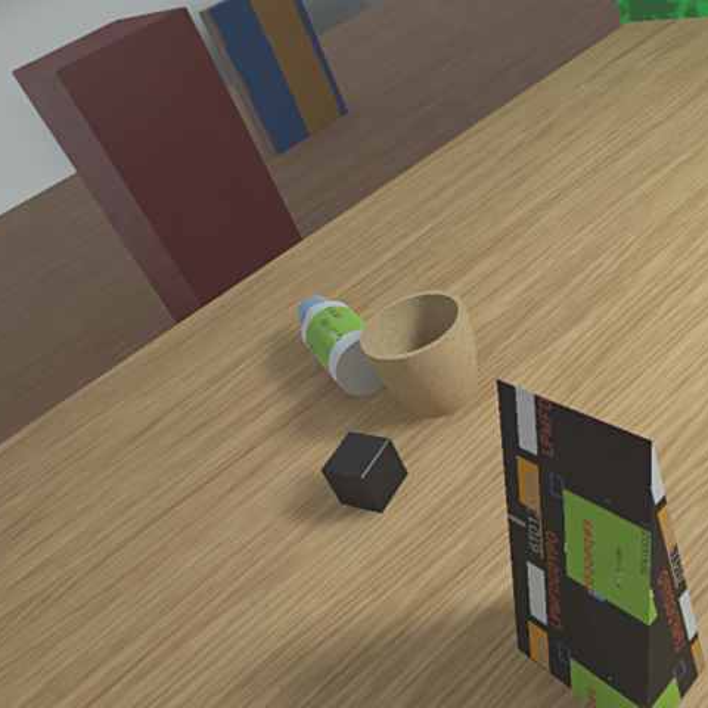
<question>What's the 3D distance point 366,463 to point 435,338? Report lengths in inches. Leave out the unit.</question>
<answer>4.8</answer>
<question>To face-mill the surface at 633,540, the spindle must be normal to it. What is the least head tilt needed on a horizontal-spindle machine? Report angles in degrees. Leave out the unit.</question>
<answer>17</answer>
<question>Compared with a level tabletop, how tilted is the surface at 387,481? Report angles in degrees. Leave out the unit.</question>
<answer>90</answer>
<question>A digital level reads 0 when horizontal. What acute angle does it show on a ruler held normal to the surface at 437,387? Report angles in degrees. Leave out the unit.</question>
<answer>10</answer>
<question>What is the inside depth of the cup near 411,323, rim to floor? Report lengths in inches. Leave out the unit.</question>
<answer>2.3</answer>
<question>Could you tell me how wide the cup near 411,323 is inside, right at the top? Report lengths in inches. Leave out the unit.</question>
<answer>2.5</answer>
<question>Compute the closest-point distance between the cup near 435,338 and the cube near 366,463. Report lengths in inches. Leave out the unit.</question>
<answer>1.5</answer>
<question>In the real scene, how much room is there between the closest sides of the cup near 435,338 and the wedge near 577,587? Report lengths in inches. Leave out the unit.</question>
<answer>5.7</answer>
